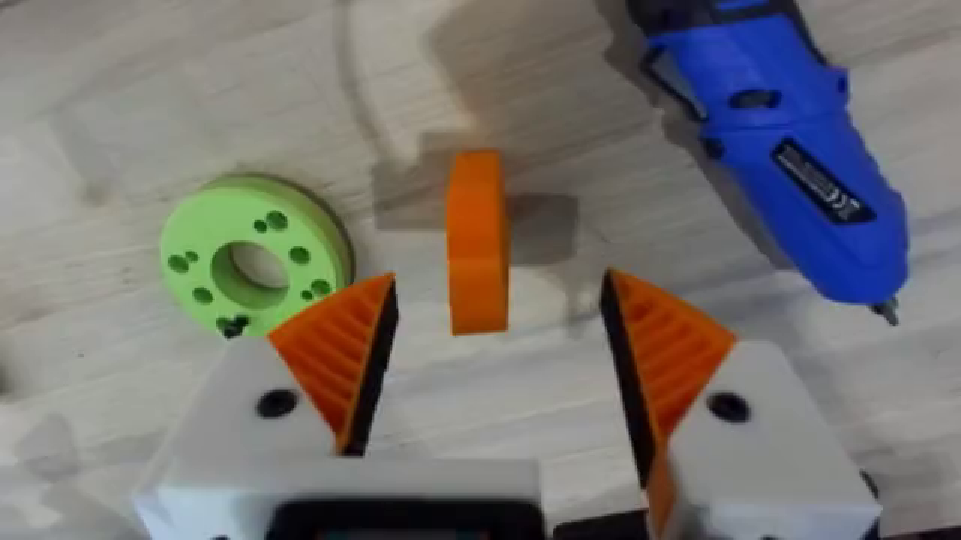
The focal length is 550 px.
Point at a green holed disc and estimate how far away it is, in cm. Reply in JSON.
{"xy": [248, 209], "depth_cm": 25.1}
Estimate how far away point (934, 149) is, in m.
0.24
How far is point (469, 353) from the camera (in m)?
0.31
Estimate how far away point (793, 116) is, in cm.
20.1
